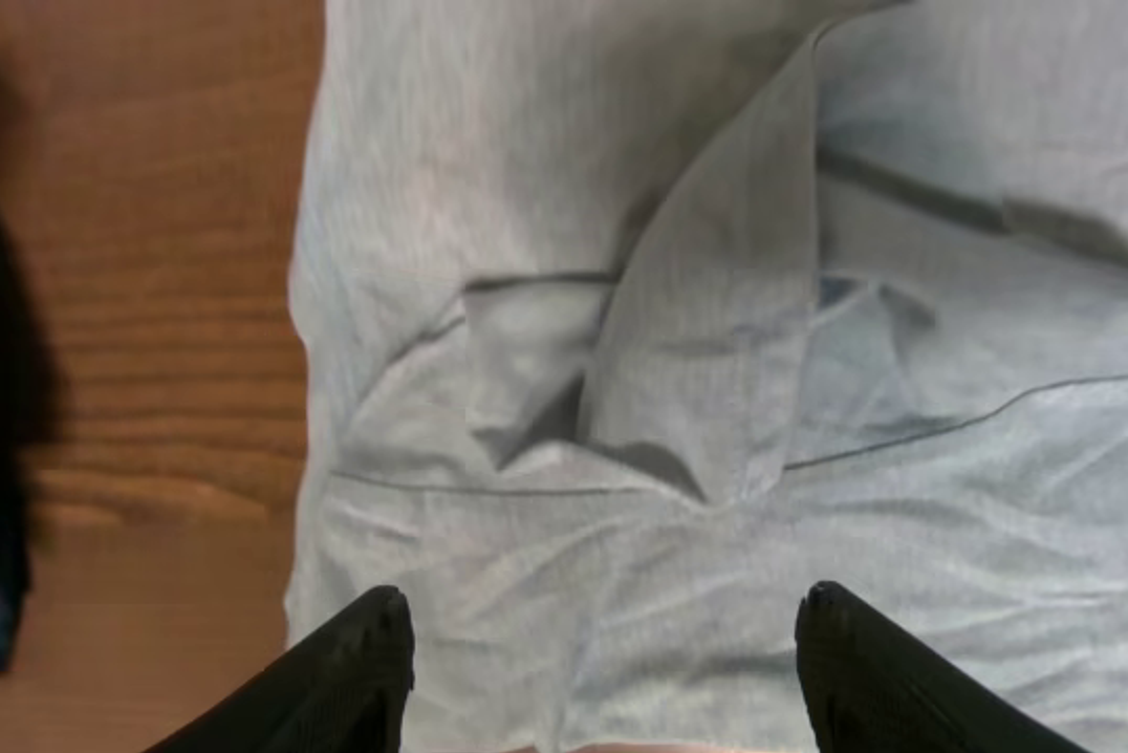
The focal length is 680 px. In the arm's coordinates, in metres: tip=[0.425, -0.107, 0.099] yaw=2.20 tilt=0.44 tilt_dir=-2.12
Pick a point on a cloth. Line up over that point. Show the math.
Cloth: at (718, 374)
Where the gripper would land: (666, 478)
Error right in the image: about 0.015 m
Error up in the image: about 0.030 m
Image right, in the arm's axes = (cos(yaw), sin(yaw)) = (cos(2.20), sin(2.20)) = (-0.589, 0.808)
Image up, in the arm's axes = (-sin(yaw), cos(yaw)) = (-0.808, -0.589)
Move = error right * image right + error up * image up = 0.015 * (-0.589, 0.808) + 0.030 * (-0.808, -0.589) = (-0.033, -0.006) m
Goal = tip + move = (0.425, -0.107) + (-0.033, -0.006) = (0.392, -0.113) m
Distance to move = sqrt((-0.033)^2 + (-0.006)^2) = 0.034 m
Lined up to begin with (within 0.02 m)? 0.034 >= 0.02, so no
